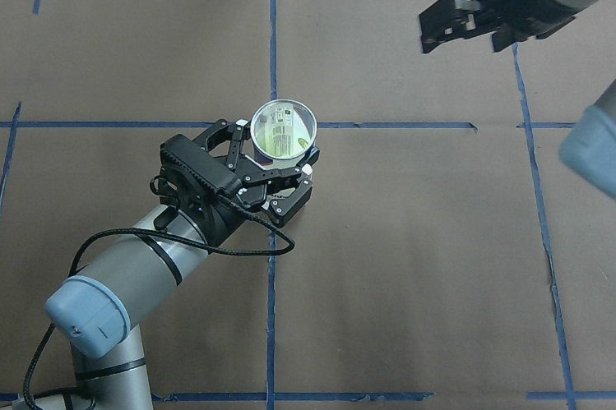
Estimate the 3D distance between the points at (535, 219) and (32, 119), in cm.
78.0
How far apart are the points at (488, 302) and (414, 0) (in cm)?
52.0
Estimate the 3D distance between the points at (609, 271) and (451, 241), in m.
0.225
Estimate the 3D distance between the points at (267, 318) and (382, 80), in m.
0.420
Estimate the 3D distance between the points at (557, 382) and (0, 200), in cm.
82.3
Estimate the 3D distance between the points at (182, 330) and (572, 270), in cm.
55.7
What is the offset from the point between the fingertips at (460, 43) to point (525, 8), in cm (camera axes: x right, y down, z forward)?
1.2, 0.9, -15.4
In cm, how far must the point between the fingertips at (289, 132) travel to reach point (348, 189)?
20.3
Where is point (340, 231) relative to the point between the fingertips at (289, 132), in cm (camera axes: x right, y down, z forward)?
7.4, 12.8, 14.7
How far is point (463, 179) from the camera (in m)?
0.865
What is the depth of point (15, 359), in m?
0.766
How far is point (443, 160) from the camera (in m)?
0.882
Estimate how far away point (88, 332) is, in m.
0.512
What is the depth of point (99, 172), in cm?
86.5
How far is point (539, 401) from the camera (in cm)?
75.8
